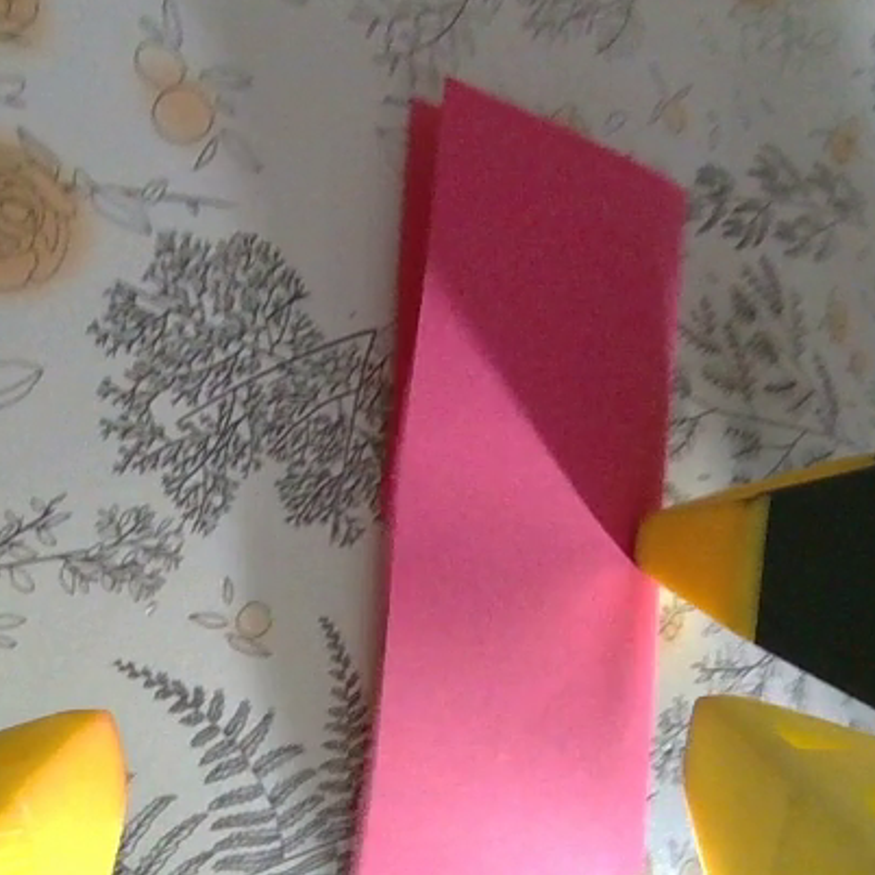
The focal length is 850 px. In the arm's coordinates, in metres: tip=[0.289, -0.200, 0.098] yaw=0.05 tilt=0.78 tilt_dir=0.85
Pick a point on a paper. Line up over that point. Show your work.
Paper: at (514, 719)
Going straight down, the gripper lands at: (161, 649)
Offset right in the image ≈ 0.086 m
Offset up in the image ≈ -0.025 m
Image right, in the arm's axes = (cos(yaw), sin(yaw)) = (cos(0.05), sin(0.05)) = (0.999, 0.050)
Image up, in the arm's axes = (-sin(yaw), cos(yaw)) = (-0.050, 0.999)
Move = offset right × image right + offset up × image up = 0.086 × (0.999, 0.050) + (-0.025) × (-0.050, 0.999) = (0.087, -0.021) m
Goal = tip + move = (0.289, -0.200) + (0.087, -0.021) = (0.376, -0.221) m
Length of the move = √(0.087² + (-0.021)²) = 0.089 m
Lined up already (within 0.02 m)? 0.089 ≥ 0.02, so no
